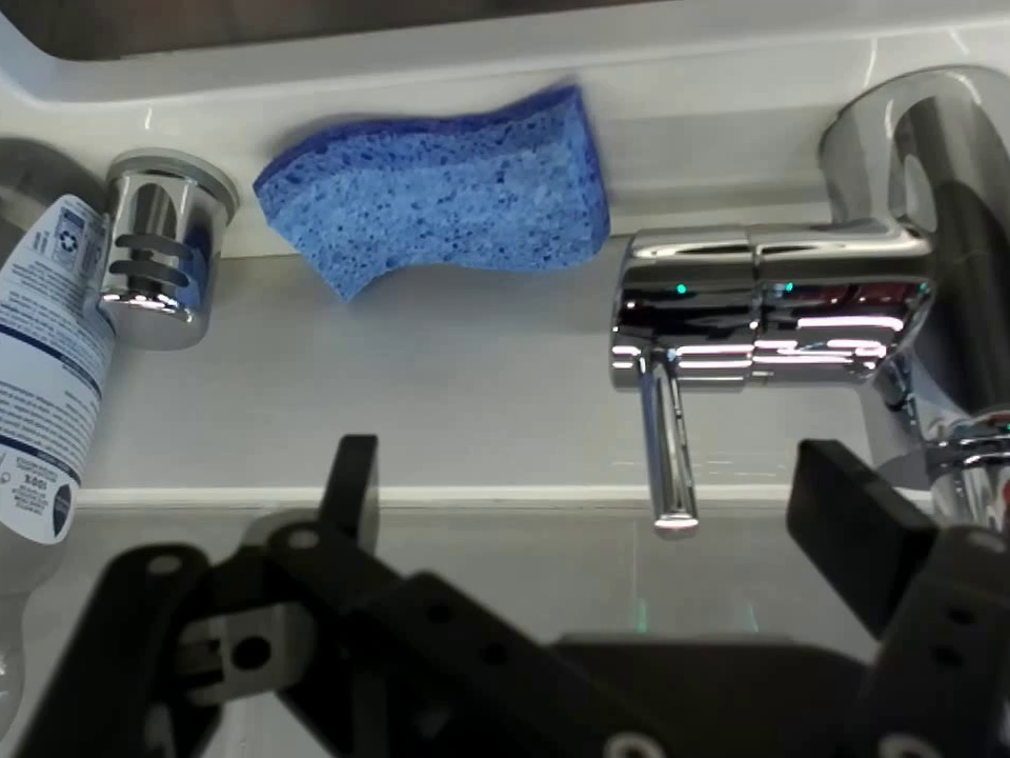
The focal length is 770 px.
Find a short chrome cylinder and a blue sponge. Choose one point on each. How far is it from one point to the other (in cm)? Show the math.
Short chrome cylinder: at (163, 253), depth ≈ 25.9 cm
Blue sponge: at (442, 195), depth ≈ 25.5 cm
Difference in the image plane ≈ 9.6 cm
Depth difference = 25.9 - 25.5 = 0.4 cm
Total distance = sqrt(difference in the image plane^2 + depth difference^2) = sqrt(9.6^2 + 0.4^2) = 9.6 cm
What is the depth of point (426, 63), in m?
0.23
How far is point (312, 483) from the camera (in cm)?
28.3
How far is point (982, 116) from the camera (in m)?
0.22
